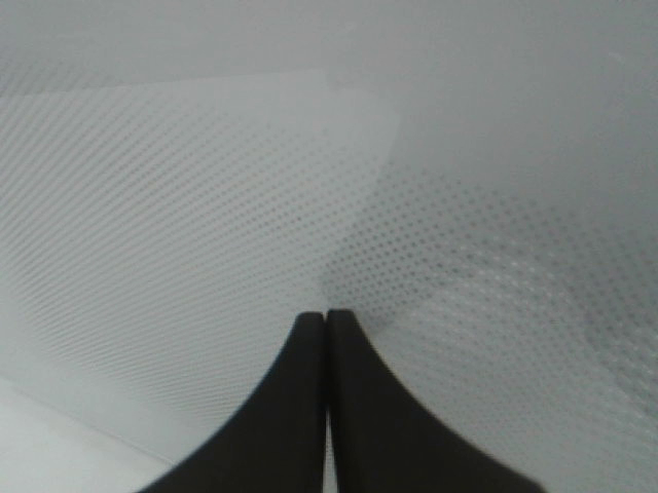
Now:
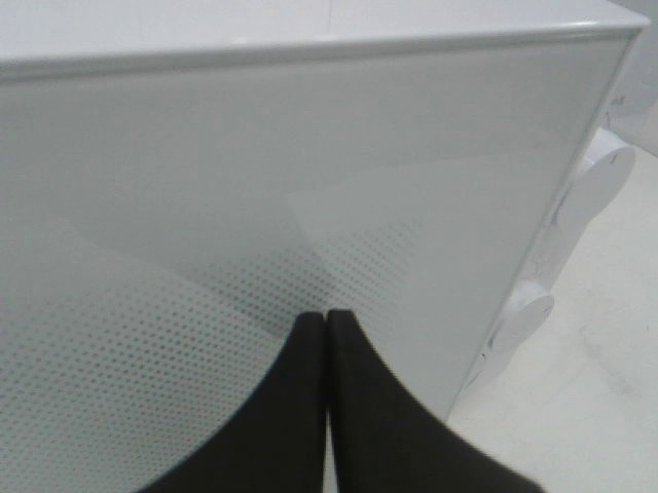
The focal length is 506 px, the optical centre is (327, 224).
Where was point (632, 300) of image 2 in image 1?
out of view
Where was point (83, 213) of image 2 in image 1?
out of view
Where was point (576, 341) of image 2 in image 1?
out of view
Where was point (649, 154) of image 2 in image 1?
out of view
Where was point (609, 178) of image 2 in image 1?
out of view
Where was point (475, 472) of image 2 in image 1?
on the gripper
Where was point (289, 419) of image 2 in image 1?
on the gripper
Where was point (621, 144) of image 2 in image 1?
out of view
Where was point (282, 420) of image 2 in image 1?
on the gripper
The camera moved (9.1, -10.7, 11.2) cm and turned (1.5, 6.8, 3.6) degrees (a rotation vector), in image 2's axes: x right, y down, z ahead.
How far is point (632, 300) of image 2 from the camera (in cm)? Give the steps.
Same point in image 1: out of view, so can't triangulate
Depth by eye ≈ 42.0 cm
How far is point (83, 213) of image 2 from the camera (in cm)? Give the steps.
Same point in image 1: out of view, so can't triangulate
Depth by eye ≈ 8.6 cm
